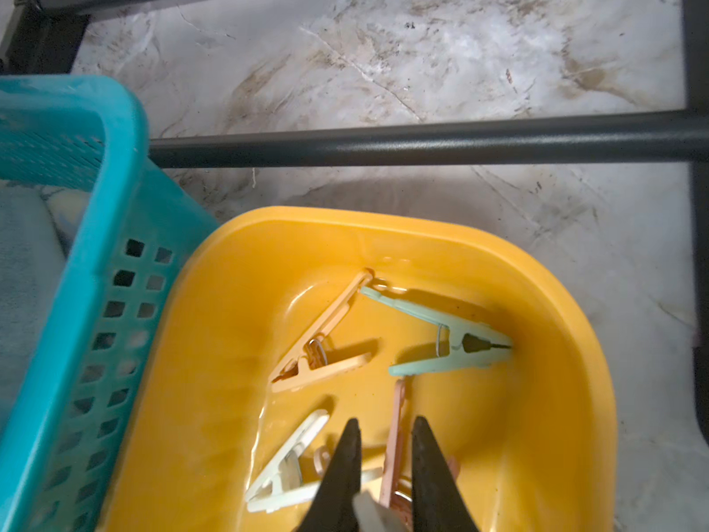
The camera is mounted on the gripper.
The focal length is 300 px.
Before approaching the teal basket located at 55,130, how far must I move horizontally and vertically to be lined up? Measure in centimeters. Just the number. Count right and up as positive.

[-14.3, +7.9]

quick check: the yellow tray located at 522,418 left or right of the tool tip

right

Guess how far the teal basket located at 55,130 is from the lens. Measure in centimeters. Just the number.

12.7

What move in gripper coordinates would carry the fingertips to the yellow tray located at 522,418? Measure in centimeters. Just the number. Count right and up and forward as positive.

[+5.7, -2.5, +2.5]

